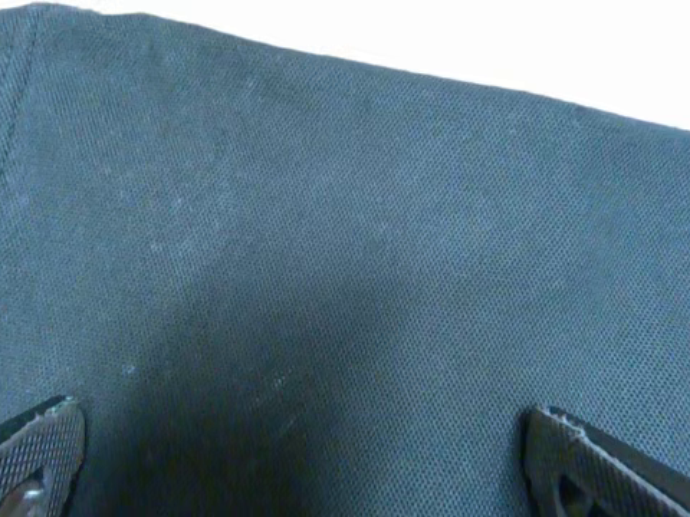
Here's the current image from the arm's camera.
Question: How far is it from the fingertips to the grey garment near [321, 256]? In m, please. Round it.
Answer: 0.04 m

